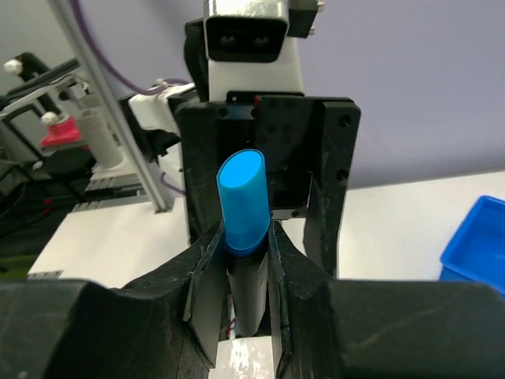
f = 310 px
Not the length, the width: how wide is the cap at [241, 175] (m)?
0.018 m
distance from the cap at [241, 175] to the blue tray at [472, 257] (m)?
0.624 m
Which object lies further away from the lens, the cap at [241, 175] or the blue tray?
the blue tray
